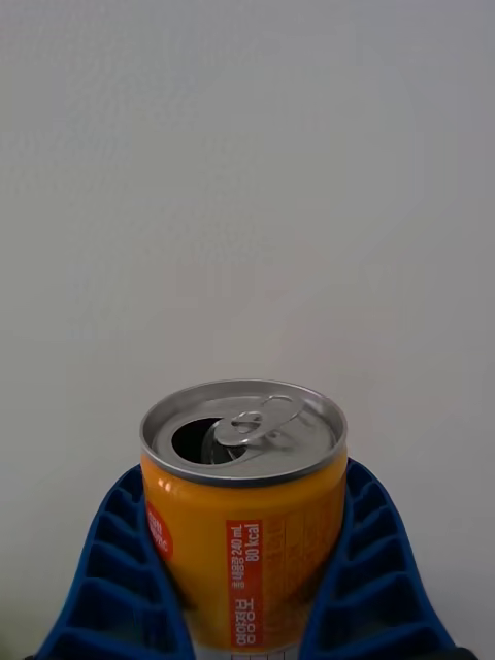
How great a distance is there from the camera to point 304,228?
199mm

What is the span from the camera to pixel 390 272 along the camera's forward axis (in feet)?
0.654

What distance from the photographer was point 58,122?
20.1 centimetres

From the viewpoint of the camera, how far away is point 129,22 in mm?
187

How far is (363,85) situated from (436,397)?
6.19 inches

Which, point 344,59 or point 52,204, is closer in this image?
point 344,59

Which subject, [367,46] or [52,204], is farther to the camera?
[52,204]

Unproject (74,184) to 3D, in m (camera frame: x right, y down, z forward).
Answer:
(-0.088, -0.075, 0.206)

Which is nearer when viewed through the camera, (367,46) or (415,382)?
(367,46)

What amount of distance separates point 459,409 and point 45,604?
0.927 ft

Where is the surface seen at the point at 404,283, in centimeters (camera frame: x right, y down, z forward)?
(7.9, -2.4, 20.0)

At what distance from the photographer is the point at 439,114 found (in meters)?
0.182

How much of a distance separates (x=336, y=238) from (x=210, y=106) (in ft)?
0.286

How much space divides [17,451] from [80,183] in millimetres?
162

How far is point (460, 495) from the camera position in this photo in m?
0.220

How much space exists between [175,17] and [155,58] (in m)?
0.020

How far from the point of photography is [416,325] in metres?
0.204

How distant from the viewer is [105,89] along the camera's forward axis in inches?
7.67

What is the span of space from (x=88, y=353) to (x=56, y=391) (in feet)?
0.104

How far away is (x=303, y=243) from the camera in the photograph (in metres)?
0.201

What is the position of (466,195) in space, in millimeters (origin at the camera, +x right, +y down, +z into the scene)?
(104, -64, 189)
